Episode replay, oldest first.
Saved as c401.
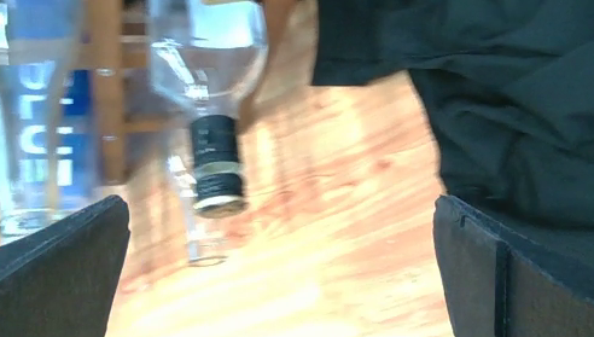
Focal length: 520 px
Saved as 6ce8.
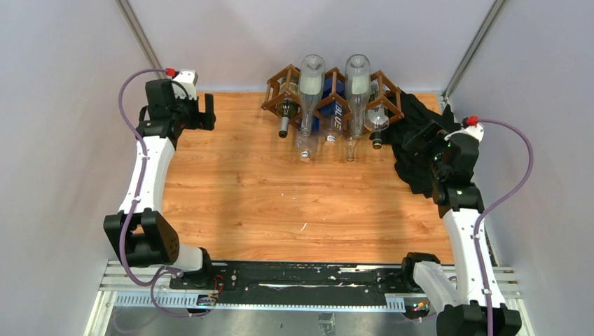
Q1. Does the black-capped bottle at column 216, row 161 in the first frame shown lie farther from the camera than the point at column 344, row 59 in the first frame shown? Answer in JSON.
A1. {"value": false}

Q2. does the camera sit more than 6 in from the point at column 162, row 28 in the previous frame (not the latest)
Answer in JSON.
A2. {"value": true}

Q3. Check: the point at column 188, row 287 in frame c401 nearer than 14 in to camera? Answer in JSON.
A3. {"value": false}

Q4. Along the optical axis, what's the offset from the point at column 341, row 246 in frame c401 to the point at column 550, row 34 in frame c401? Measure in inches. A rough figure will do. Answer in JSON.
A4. {"value_in": -4}

